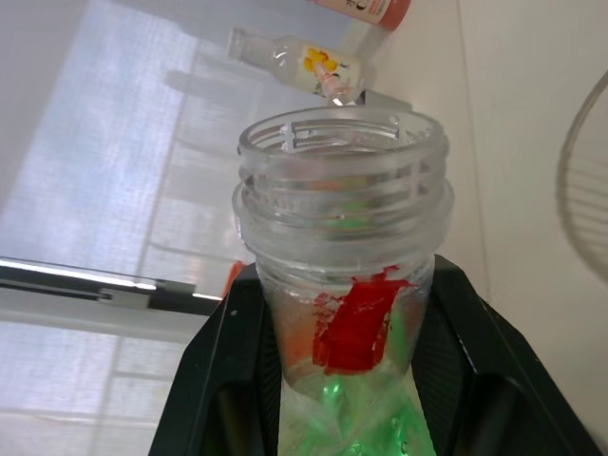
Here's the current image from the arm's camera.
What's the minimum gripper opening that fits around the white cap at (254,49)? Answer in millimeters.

35 mm

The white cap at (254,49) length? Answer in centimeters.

5.8 cm

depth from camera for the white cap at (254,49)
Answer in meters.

0.496 m

